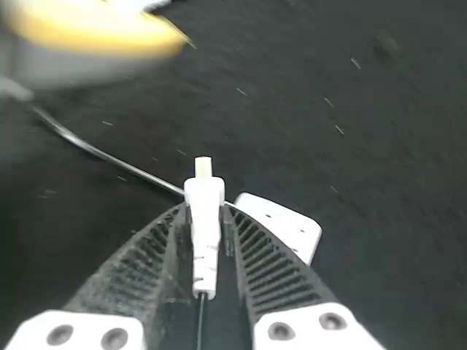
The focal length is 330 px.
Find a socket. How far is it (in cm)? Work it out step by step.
Location: (281, 222)
Opposite edges: (248, 193), (316, 246)
Span in the image = sqrt((316 - 248)^2 + (246 - 193)^2) = 86 px
Physical span ≈ 5.0 cm
Depth = focal length * physical span / span in the image = 330 * 5.0 / 86 = 19.2 cm
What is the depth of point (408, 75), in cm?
25.4
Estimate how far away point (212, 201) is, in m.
0.13
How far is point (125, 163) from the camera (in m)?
0.20
